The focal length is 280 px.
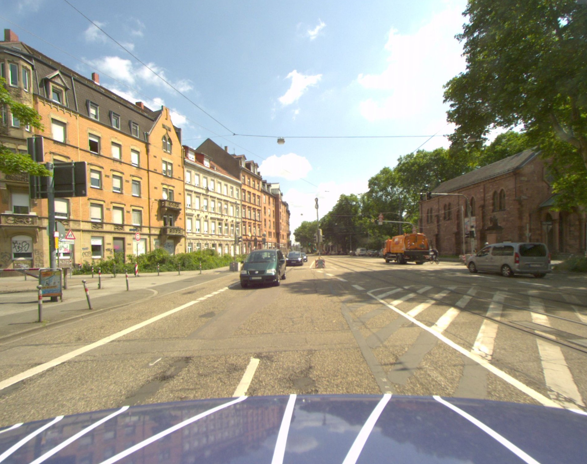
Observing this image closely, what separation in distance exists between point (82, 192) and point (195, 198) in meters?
32.6

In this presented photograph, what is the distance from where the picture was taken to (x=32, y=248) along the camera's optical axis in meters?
23.2

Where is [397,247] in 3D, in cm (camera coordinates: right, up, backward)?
(1089, -169, -2916)

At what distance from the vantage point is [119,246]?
30.1 meters

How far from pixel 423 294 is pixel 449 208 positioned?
1447 inches

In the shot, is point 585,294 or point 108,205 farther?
point 108,205

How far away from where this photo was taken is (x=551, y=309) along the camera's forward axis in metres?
7.62

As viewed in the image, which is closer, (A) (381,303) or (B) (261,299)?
(A) (381,303)

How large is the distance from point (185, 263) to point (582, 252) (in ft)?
130

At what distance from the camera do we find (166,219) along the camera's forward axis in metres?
39.5

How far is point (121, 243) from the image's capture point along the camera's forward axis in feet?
100

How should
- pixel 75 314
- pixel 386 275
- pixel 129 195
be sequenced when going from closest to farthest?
pixel 75 314 → pixel 386 275 → pixel 129 195

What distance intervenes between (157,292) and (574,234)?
1612 inches

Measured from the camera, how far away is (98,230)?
27969 millimetres

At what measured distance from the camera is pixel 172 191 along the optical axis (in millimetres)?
37811

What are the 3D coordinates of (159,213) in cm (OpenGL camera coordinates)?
(-1676, 216, -3510)

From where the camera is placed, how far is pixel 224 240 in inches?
1882

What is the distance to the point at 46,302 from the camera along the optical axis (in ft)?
34.5

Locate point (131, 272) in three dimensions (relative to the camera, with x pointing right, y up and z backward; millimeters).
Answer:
(-13414, -3406, -22960)

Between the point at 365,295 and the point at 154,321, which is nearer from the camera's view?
the point at 154,321

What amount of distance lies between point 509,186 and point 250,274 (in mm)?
33352

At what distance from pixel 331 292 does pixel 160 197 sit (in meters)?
30.8

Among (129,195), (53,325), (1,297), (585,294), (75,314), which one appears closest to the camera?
(53,325)
